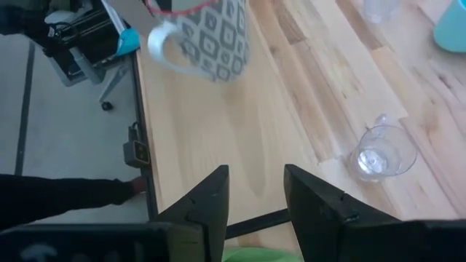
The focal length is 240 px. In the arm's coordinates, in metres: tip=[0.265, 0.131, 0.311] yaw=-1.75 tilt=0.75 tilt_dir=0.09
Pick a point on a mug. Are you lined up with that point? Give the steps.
Mug: at (207, 33)
Going straight down, the gripper lands at: (285, 207)
Error right in the image ≈ -0.046 m
Error up in the image ≈ 0.133 m
Image right, in the arm's axes = (cos(yaw), sin(yaw)) = (cos(-1.75), sin(-1.75)) = (-0.178, -0.984)
Image up, in the arm's axes = (-sin(yaw), cos(yaw)) = (0.984, -0.178)
Move = error right × image right + error up × image up = -0.046 × (-0.178, -0.984) + 0.133 × (0.984, -0.178) = (0.139, 0.022) m
Goal = tip + move = (0.265, 0.131) + (0.139, 0.022) = (0.404, 0.153) m
Distance to move = √(0.139² + 0.022²) = 0.141 m
Lined up (within 0.02 m)? 0.141 ≥ 0.02, so no
